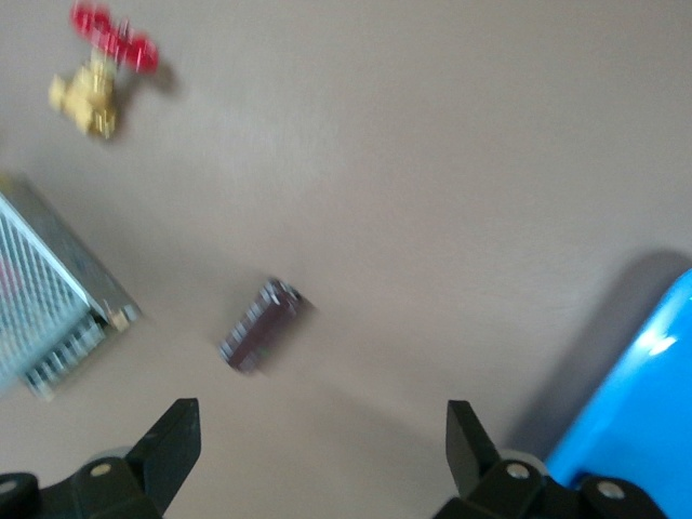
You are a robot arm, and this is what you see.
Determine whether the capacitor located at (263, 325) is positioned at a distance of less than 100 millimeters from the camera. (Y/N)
N
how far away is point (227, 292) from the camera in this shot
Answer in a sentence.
From the lens, point (227, 292) is about 300 millimeters away.
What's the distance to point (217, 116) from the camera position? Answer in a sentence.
Point (217, 116) appears at a camera distance of 294 millimeters.
